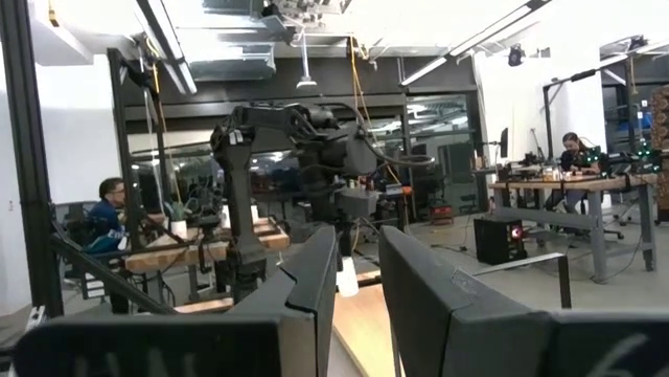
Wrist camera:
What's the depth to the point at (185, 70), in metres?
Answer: About 3.684 m.
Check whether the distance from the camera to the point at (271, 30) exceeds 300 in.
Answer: Nope.
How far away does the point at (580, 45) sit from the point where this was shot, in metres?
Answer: About 4.293 m.
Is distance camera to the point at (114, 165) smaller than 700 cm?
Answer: Yep.
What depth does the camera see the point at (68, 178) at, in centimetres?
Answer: About 346.4 cm.
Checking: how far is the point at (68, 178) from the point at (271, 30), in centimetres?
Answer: About 259.3 cm.
